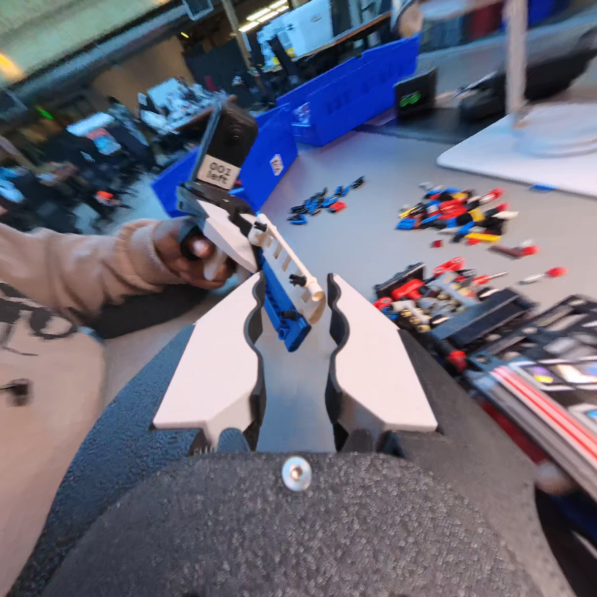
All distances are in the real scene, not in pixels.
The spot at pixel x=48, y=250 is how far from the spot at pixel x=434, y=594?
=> 0.45 metres.
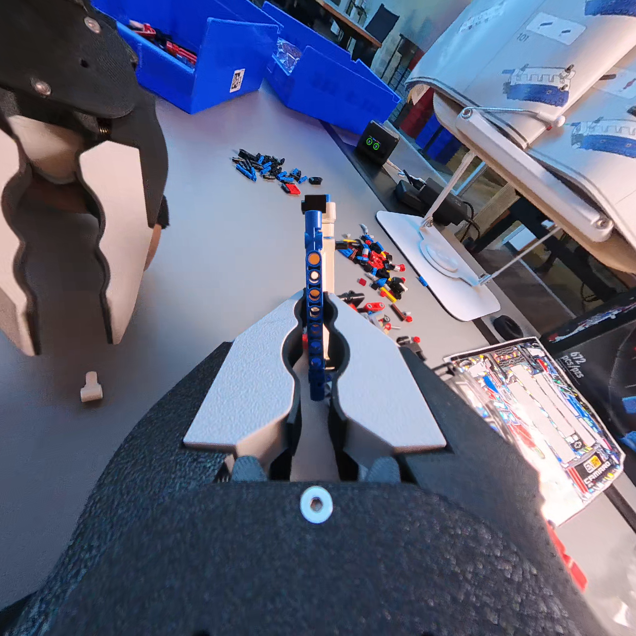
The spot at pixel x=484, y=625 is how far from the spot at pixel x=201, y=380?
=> 0.08 metres.
